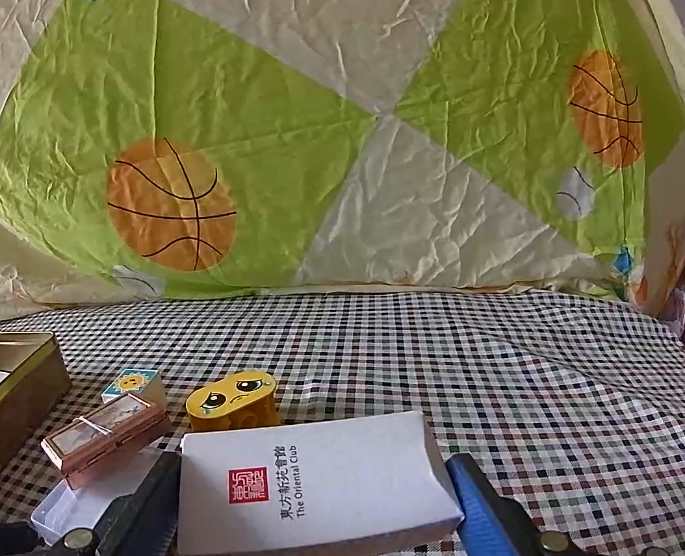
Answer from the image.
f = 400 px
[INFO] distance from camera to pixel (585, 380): 29 cm
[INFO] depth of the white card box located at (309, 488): 9 cm
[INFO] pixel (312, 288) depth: 47 cm
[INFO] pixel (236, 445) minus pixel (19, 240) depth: -31 cm
